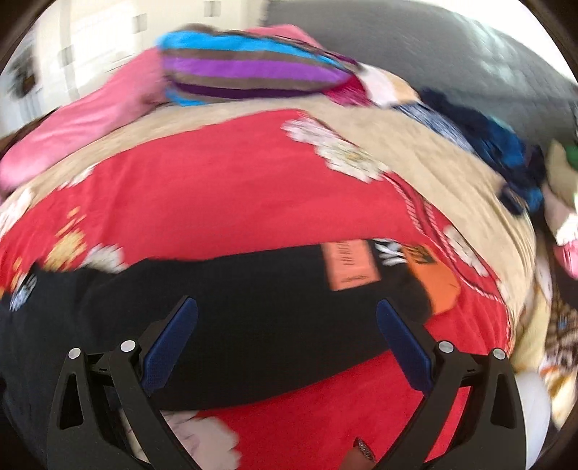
The real-world distance between the spot at (283,236) and the spot at (444,114) is approximately 814 mm.
The depth of the spot at (236,210) is 247 mm.
Along the camera's viewing axis, the spot at (147,352) is 62 mm out.
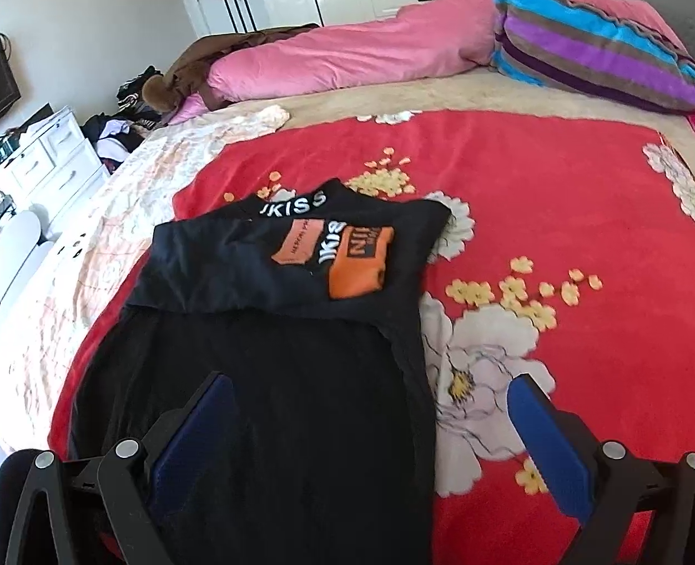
The real-world distance between the spot at (262,55) and the spot at (282,470) is approximately 1066 mm.
The depth of the spot at (452,441) is 200 mm.
Along the camera's viewing axis, the spot at (336,215) is 385 mm out.
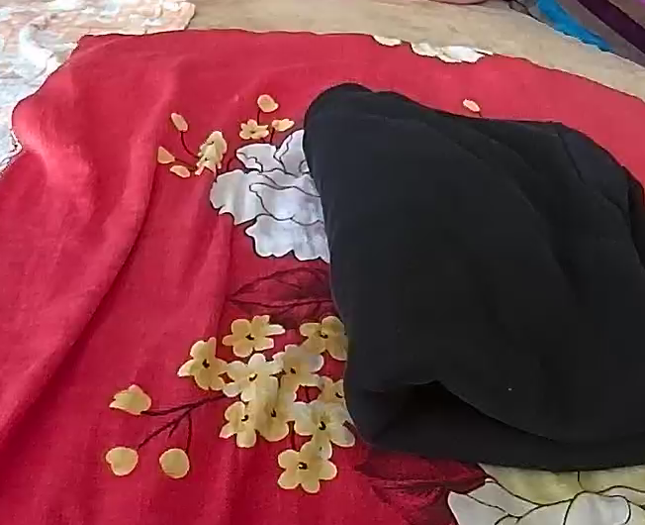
The real-world distance between the spot at (382,74) and the spot at (233,475) is approximately 417 mm.
The depth of the spot at (336,99) is 389 mm.
Along the camera's viewing axis, the spot at (382,74) is 539 mm out.
